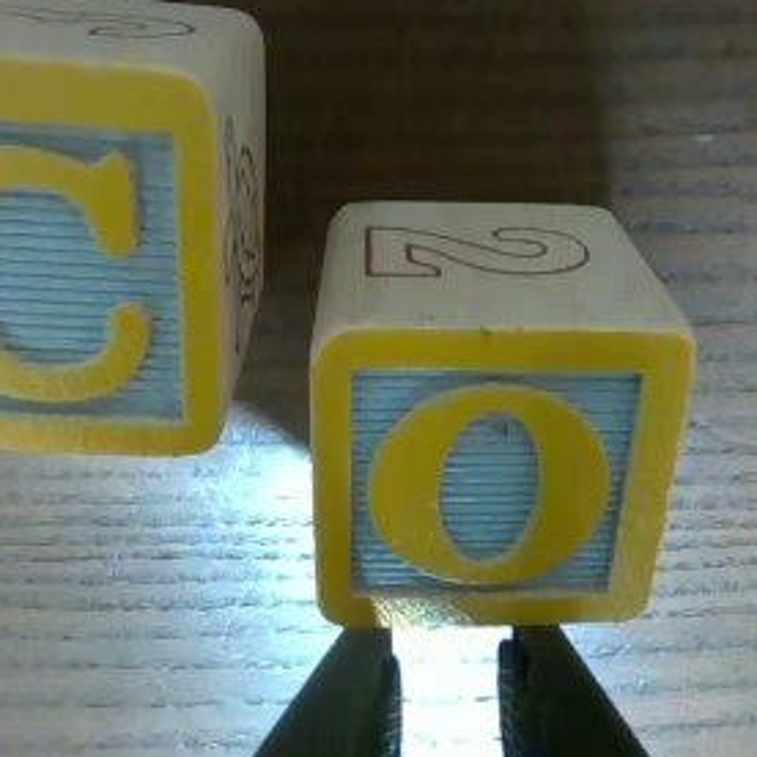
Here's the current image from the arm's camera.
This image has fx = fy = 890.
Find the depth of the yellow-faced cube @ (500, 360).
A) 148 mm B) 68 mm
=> B) 68 mm
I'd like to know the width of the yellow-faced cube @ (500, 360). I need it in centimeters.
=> 2.9 cm.
